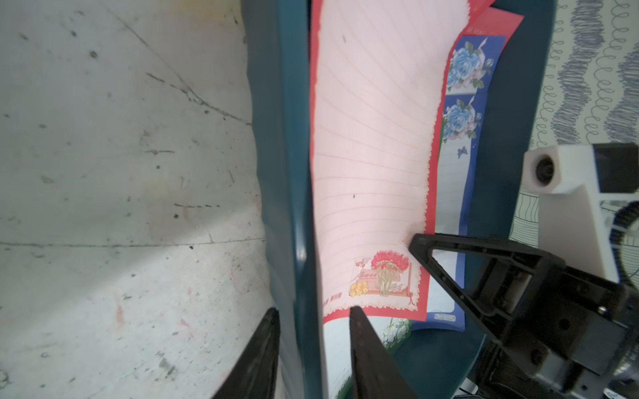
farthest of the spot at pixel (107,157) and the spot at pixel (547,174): spot at pixel (547,174)
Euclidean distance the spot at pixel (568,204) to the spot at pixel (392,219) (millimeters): 114
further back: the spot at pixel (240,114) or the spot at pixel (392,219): spot at pixel (392,219)
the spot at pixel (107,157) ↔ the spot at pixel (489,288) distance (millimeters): 238
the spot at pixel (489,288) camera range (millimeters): 164
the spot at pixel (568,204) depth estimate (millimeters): 150
